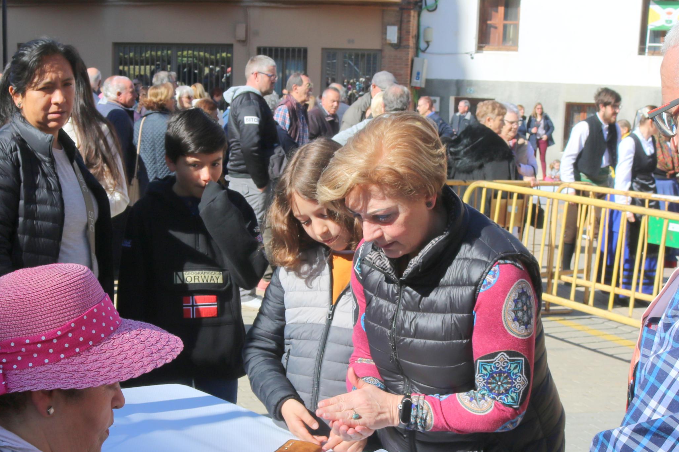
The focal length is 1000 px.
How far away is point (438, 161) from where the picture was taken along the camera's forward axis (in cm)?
270

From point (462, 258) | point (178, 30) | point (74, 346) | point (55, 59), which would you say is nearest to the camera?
point (74, 346)

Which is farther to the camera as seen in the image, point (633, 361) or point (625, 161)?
point (625, 161)

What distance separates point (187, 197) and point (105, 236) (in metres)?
0.49

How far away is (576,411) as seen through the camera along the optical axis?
21.2 feet

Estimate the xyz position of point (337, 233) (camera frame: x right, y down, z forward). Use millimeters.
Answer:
(-10, 25, 3391)

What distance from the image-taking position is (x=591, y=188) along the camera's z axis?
30.8 ft

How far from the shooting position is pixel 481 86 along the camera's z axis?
26077 mm

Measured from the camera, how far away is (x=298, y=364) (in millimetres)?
3451

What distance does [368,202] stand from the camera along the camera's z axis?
267 centimetres

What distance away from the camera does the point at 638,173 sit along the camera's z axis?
35.6ft

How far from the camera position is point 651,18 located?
25.2 metres

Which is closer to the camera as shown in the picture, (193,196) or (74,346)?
(74,346)

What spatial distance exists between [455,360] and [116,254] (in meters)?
4.12

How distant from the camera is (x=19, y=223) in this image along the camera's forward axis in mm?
3881

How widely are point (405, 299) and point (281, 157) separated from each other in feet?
19.0

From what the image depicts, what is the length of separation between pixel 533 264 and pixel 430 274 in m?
0.29

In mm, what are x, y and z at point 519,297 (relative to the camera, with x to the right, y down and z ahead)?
(467, 188, 2639)

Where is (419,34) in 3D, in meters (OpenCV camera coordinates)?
(2.04, -4.87, 26.15)

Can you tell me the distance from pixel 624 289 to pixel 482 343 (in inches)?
254

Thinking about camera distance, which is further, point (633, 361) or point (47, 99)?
point (47, 99)

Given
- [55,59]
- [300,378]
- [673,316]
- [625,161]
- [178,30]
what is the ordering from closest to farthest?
[673,316], [300,378], [55,59], [625,161], [178,30]

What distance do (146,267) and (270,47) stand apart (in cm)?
2275
